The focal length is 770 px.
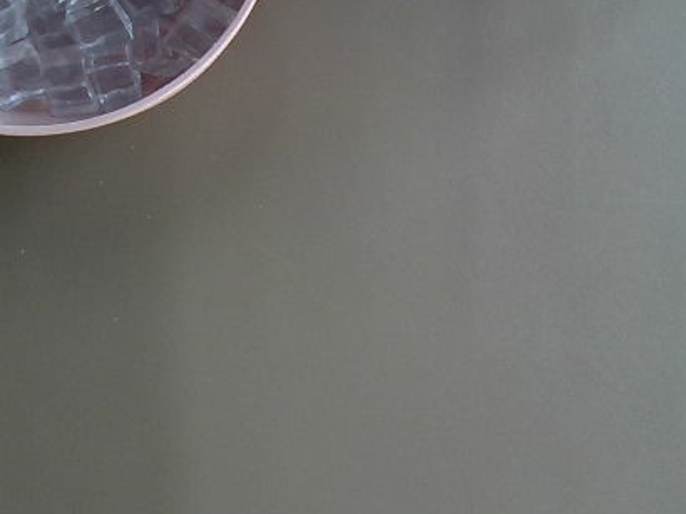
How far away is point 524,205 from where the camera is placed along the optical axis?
0.405m

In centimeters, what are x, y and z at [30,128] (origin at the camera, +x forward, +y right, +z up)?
(30.1, -12.2, 5.0)

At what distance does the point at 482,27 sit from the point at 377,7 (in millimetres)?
56

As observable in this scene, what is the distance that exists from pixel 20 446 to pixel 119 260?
0.343 ft

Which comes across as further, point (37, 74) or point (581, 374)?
point (581, 374)

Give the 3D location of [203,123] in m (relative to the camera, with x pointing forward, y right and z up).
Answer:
(0.393, -0.071, 0.068)

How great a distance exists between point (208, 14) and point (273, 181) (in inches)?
3.86

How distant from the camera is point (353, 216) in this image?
1.311 feet

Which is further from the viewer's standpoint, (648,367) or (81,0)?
(648,367)

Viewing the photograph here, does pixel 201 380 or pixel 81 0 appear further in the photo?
pixel 201 380

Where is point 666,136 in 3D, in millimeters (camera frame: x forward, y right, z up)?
(409, 173, 64)

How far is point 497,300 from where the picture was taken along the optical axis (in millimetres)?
406

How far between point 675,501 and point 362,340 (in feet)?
0.617

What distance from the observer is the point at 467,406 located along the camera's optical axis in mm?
407

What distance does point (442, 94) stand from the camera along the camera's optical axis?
40.0 centimetres

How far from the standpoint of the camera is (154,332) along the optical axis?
395mm

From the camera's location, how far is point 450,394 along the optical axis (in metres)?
0.406

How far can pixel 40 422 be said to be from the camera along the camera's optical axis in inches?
15.49

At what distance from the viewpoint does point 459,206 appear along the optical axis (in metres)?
0.403

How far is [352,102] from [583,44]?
0.417ft

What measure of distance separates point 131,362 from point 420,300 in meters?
0.151
